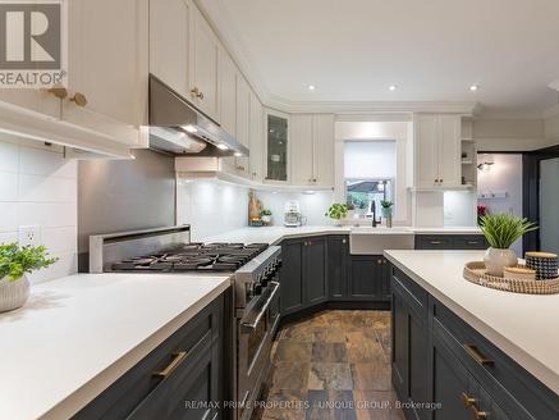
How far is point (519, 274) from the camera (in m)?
1.140
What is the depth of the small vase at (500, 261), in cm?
128.9
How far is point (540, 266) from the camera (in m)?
1.144
